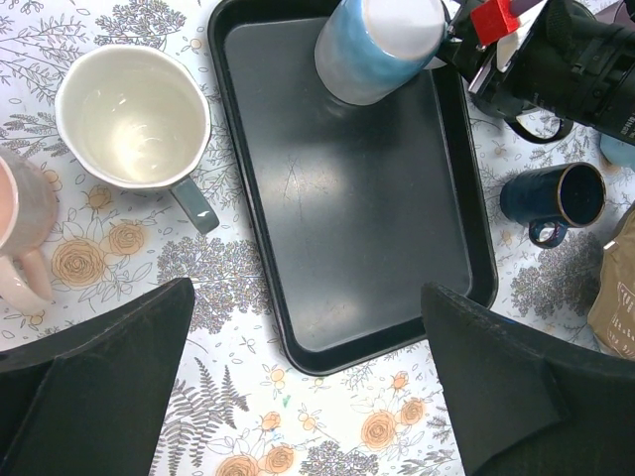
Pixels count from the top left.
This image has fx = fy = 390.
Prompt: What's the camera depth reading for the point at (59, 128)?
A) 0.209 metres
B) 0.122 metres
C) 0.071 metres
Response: A) 0.209 metres

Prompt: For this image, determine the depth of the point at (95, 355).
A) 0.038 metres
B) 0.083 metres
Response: B) 0.083 metres

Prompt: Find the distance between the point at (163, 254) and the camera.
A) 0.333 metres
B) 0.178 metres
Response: A) 0.333 metres

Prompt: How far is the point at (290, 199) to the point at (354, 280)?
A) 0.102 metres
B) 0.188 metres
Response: A) 0.102 metres

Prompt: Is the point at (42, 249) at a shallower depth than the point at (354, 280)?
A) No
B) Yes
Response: B) Yes

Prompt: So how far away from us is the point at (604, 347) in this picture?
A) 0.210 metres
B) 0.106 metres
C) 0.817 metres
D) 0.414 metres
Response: D) 0.414 metres

